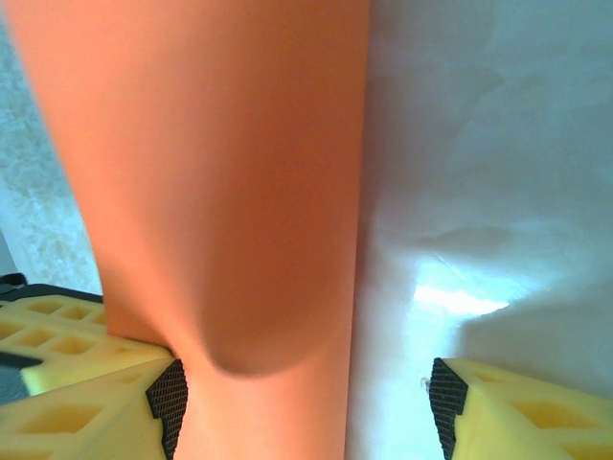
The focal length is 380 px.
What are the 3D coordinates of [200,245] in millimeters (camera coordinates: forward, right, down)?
(96, -27, 3)

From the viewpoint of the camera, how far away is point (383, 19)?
81 millimetres

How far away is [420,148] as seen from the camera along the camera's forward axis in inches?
3.36

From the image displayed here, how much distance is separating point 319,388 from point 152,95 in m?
0.093

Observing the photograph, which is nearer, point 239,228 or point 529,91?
point 529,91

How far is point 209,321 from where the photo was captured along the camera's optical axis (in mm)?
103

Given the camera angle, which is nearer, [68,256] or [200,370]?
[200,370]

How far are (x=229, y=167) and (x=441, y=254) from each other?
54 millimetres

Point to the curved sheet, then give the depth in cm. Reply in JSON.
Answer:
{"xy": [211, 172], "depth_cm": 8.9}

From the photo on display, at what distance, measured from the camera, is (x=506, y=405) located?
6.6 centimetres

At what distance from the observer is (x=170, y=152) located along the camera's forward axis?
8.8 cm

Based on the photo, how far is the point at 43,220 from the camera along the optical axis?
0.342 m

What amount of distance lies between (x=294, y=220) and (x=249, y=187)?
1.4cm

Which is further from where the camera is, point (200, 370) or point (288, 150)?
point (200, 370)

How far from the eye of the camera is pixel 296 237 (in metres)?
0.096

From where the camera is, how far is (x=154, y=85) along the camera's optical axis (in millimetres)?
83

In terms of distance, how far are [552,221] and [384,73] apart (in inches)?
1.86

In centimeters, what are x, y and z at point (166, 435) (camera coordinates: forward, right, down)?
(8.3, -3.1, 4.5)
